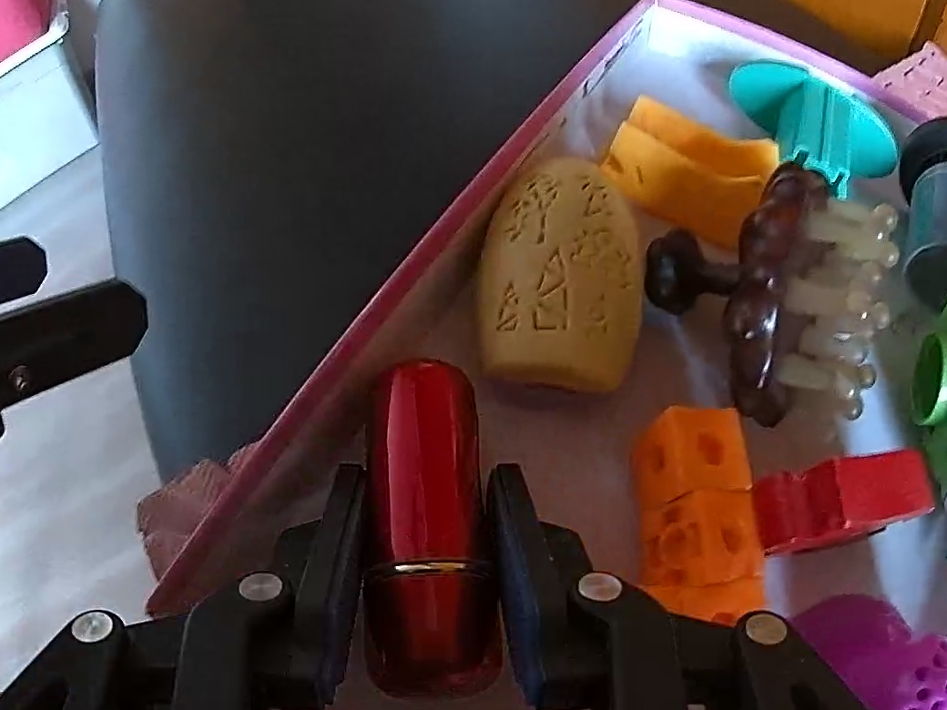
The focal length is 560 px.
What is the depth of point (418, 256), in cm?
13.4
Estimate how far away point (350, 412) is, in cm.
12.8
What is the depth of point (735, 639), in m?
0.064
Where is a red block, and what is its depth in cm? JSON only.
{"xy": [847, 499], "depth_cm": 8.6}
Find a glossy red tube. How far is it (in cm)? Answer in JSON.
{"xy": [432, 622], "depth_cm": 9.0}
